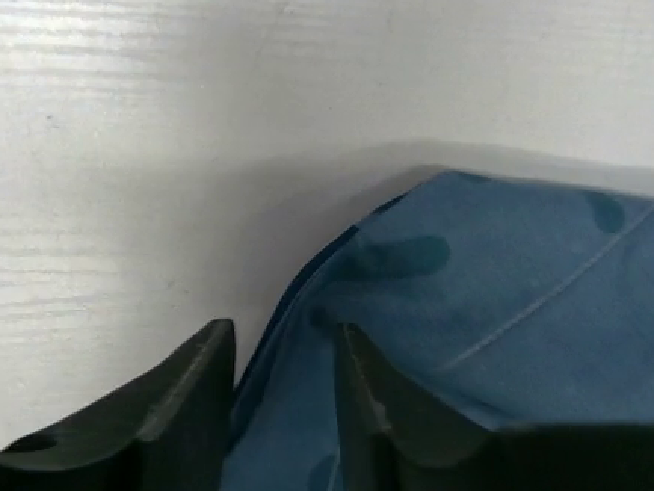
1. Work out how far left or right the blue cloth near (555, 304) is from the claw. (Unit: m) Round it.
0.08 metres to the right
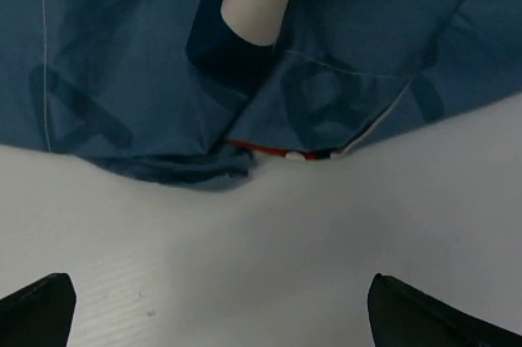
2. Work out how far left or right the placemat near (196, 29) is from the claw. (Unit: m) Round it.
0.01 metres to the left
